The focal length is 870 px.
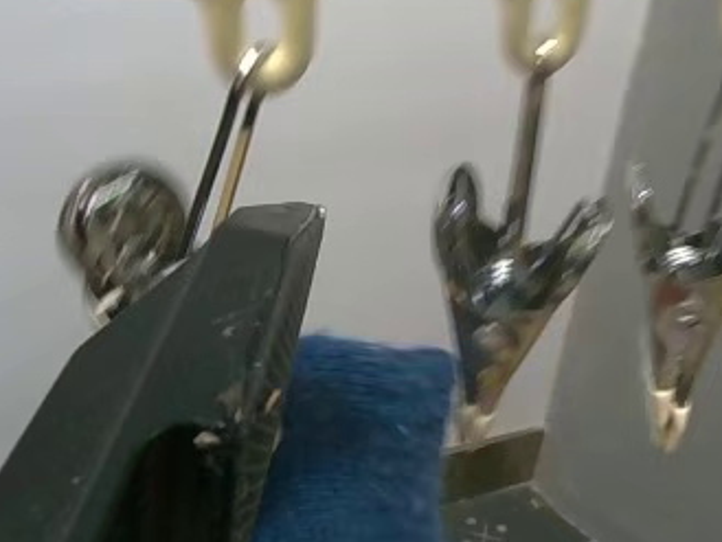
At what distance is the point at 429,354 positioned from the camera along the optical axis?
0.393 ft

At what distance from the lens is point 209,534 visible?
0.221 ft

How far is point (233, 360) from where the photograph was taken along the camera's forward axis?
0.069 m

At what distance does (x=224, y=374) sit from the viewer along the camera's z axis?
0.225 ft

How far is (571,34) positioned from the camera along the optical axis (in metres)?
0.145

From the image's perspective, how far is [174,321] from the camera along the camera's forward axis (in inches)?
2.95

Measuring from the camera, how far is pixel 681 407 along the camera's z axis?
157 mm
